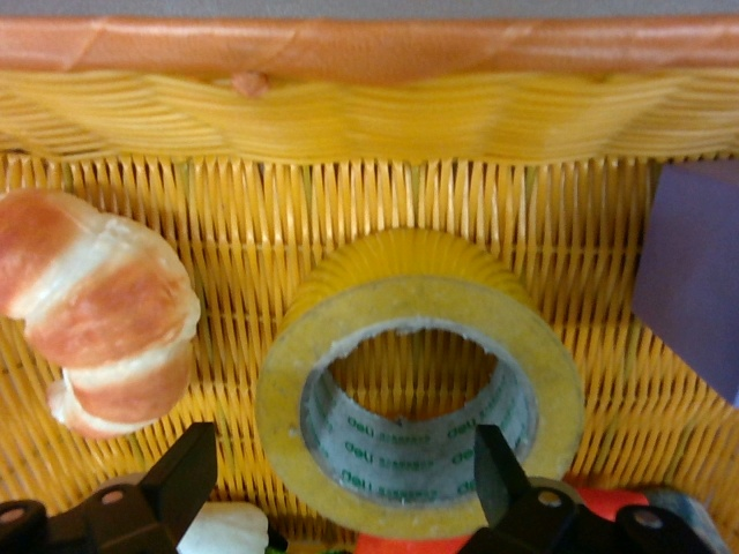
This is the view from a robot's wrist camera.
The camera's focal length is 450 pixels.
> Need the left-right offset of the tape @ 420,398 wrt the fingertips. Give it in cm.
right 3.2cm
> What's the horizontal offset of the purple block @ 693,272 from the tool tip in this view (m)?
right 0.116m
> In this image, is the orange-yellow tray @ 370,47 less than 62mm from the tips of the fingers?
no
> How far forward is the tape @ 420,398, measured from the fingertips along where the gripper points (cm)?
4.3cm
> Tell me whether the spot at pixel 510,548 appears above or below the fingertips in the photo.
below
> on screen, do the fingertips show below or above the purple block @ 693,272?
below
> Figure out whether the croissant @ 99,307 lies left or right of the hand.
left
